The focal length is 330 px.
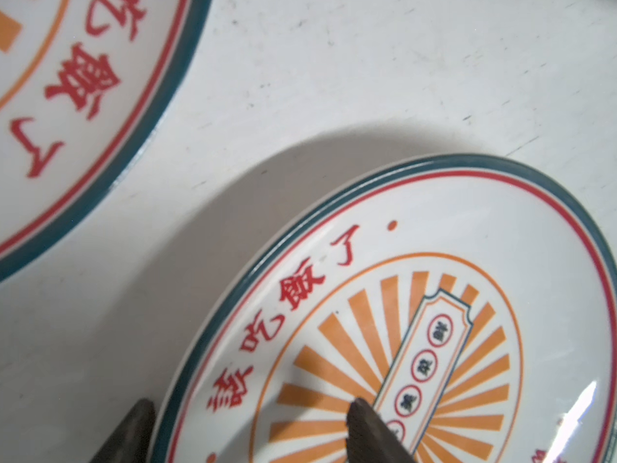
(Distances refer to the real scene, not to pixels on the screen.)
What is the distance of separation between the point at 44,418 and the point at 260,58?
0.107m

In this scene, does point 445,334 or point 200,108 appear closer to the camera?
point 200,108

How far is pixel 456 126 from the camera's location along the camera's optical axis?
12.2 centimetres

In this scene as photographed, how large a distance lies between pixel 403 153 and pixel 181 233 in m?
0.075

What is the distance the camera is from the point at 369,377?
114 mm

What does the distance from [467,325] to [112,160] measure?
4.92 inches

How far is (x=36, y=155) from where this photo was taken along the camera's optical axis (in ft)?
0.200

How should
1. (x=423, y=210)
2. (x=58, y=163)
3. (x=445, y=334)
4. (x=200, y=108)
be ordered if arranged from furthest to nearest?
(x=445, y=334), (x=423, y=210), (x=200, y=108), (x=58, y=163)

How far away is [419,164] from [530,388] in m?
0.107

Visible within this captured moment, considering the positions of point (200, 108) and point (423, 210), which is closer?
point (200, 108)

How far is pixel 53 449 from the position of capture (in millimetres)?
80

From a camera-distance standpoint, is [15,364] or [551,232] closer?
[15,364]

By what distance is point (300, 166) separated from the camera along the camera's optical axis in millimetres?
99

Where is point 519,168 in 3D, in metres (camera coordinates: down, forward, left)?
(-0.019, 0.117, -0.064)

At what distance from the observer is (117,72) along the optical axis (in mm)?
64

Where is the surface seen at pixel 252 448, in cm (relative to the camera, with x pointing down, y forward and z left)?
(5.9, 9.7, 1.7)

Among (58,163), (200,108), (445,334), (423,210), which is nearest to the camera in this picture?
(58,163)

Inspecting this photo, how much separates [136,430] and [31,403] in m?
0.031

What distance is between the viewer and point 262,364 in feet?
0.303

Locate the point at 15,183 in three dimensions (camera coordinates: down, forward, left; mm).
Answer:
(-10, 60, 61)

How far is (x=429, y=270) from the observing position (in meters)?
0.116

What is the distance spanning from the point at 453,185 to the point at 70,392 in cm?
12.1

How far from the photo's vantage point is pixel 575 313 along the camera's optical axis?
0.150 meters
